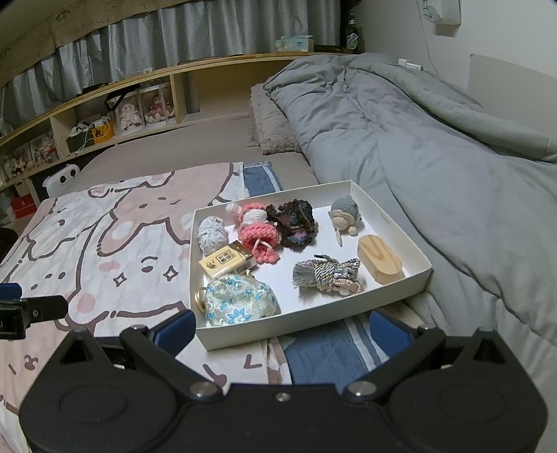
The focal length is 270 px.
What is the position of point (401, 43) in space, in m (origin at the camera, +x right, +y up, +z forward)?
(0.562, 0.867, 0.951)

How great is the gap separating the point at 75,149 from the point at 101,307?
1247 mm

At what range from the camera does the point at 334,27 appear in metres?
1.239

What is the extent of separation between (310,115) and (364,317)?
1.977 feet

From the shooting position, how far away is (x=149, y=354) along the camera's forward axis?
6.5cm

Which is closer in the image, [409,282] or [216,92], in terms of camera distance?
[409,282]

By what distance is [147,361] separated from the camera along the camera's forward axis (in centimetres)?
6.2

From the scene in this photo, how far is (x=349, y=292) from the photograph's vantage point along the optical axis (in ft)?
1.120

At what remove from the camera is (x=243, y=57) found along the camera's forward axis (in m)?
1.030

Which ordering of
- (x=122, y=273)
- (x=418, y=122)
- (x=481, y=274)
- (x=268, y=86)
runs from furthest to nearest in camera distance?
(x=268, y=86) → (x=418, y=122) → (x=122, y=273) → (x=481, y=274)

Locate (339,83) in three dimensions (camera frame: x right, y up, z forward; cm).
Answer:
(20.5, 49.8, 82.2)

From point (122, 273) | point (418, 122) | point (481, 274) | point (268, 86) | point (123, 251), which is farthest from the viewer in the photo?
point (268, 86)

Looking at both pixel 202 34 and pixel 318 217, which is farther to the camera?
pixel 202 34

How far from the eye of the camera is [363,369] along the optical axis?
0.268m

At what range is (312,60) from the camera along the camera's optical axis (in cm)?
84.7

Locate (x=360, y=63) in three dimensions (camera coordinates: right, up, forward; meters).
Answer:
(0.300, 0.617, 0.849)

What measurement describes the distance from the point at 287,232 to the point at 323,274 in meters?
0.112

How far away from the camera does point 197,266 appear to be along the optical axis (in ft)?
1.302

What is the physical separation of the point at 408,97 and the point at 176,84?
3.202 ft

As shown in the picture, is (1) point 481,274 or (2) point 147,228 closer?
(1) point 481,274

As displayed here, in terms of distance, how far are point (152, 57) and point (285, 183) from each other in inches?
47.85

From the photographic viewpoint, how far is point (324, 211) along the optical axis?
0.530m

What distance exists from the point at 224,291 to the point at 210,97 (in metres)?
1.314
